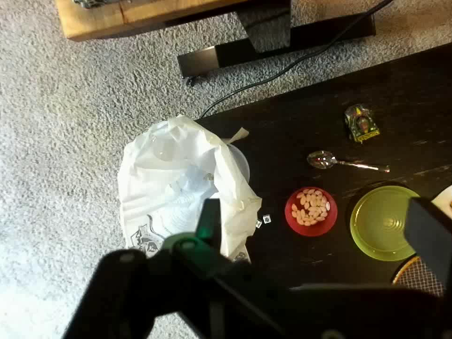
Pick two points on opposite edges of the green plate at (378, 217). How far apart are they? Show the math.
Real size ~ 18.0 cm
Edges: (380, 260), (386, 186)
Apparent size = sqrt((386 - 380)**2 + (260 - 186)**2) = 74 px
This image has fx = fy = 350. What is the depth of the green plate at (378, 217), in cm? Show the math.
Distance from the camera = focal length * real size / apparent size = 350 * 18.0 / 74 = 85.1 cm
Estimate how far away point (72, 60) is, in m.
1.293
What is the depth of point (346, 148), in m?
0.818
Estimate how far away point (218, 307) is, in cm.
9.5
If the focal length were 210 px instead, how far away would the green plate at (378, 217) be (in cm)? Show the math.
Distance from the camera = focal length * real size / apparent size = 210 * 18.0 / 74 = 51.1 cm
